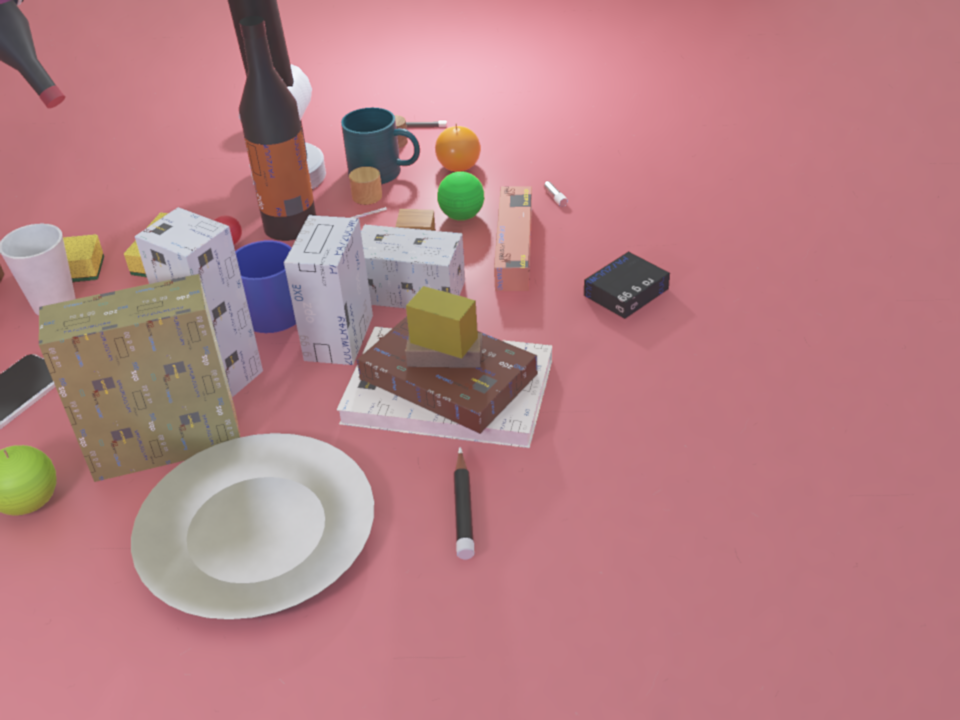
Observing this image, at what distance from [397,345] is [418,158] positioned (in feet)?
1.49

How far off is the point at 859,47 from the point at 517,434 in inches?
44.00

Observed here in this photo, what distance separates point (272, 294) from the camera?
4.327 feet

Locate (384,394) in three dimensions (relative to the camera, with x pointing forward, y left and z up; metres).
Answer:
(1.225, 0.107, -0.039)

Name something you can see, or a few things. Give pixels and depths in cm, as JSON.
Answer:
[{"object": "ball", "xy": [460, 196], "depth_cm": 147.9}, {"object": "box", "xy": [329, 289], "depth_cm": 122.9}]

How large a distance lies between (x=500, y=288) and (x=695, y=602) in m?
0.52

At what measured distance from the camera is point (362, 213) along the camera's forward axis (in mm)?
1552

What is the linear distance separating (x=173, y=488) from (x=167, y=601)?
150 mm

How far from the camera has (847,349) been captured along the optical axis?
128.2 cm

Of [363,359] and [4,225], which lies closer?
[363,359]

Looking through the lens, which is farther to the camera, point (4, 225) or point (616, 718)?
point (4, 225)

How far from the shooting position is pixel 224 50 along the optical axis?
1985 mm

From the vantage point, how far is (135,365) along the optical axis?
1095 millimetres

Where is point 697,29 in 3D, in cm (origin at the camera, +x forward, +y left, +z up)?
(196.0, -39.1, 59.5)

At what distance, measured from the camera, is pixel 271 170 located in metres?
1.44

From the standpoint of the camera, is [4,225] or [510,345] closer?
[510,345]

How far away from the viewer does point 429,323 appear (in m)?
1.17

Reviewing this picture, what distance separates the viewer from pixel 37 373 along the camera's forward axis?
1.30 metres
